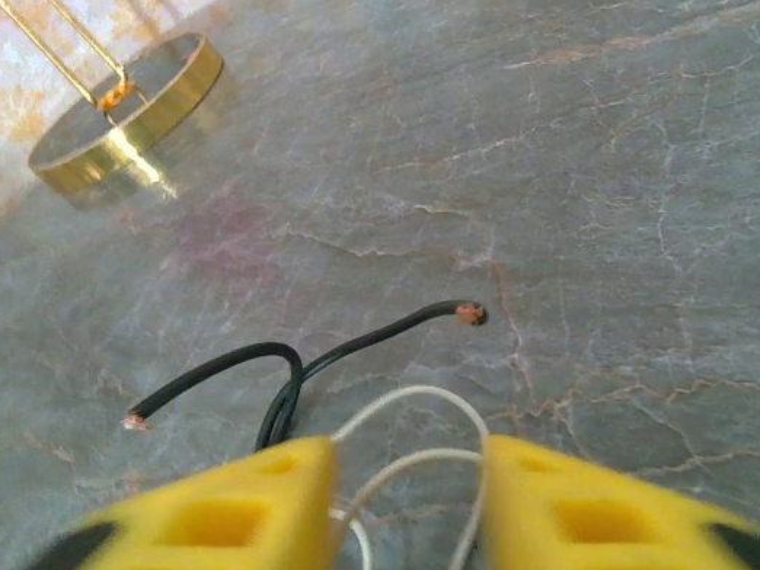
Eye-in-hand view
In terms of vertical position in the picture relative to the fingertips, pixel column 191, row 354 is further up.
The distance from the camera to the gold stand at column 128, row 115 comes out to 36 centimetres.
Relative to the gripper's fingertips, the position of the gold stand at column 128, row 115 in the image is higher.
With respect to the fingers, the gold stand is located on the left.
